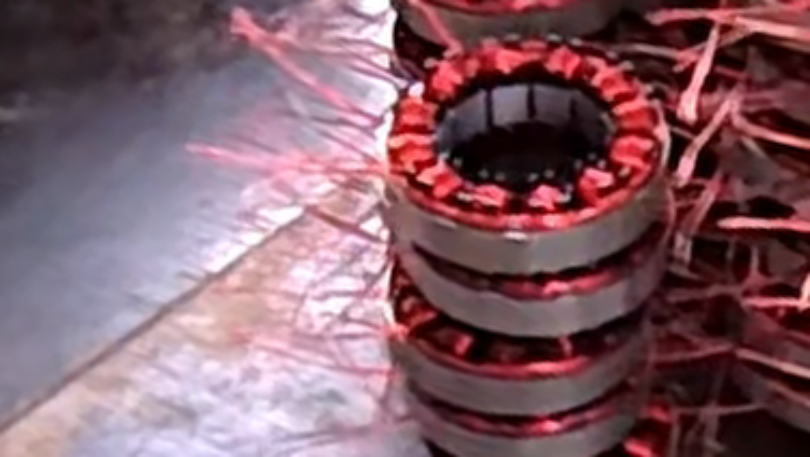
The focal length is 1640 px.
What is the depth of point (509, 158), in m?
0.493
